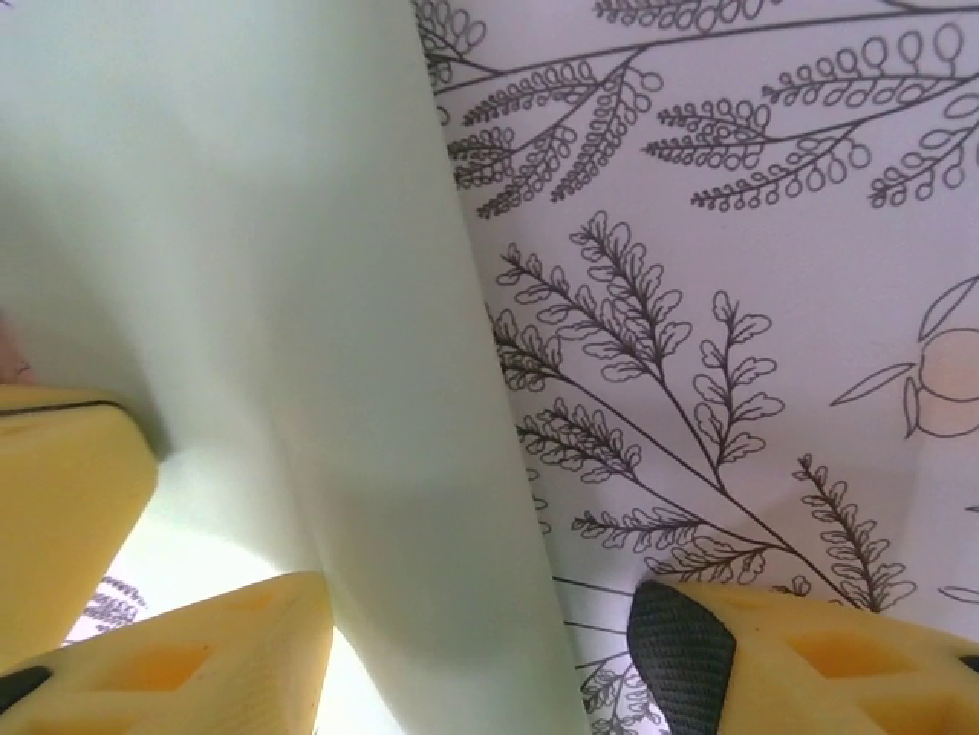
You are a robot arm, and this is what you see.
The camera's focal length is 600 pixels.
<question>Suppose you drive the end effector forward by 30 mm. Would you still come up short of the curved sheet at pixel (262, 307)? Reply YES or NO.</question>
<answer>NO</answer>
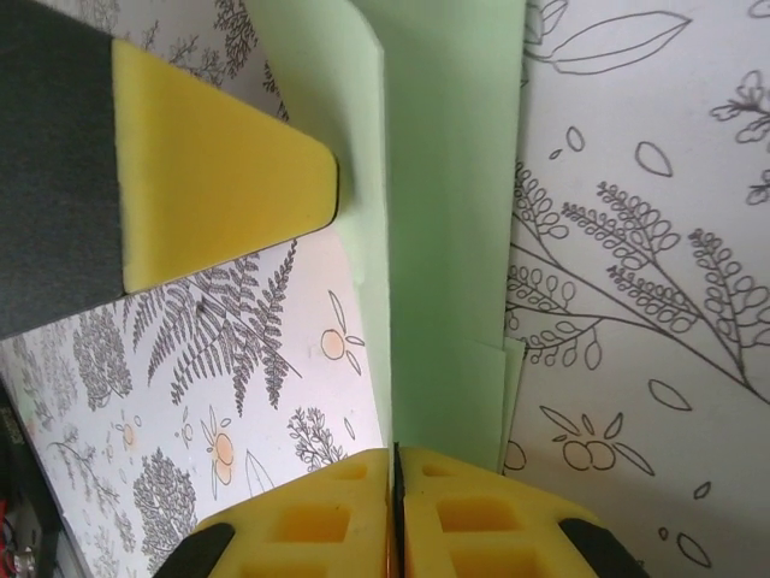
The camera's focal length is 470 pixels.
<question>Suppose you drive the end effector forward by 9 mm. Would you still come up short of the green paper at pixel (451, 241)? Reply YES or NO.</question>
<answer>YES</answer>
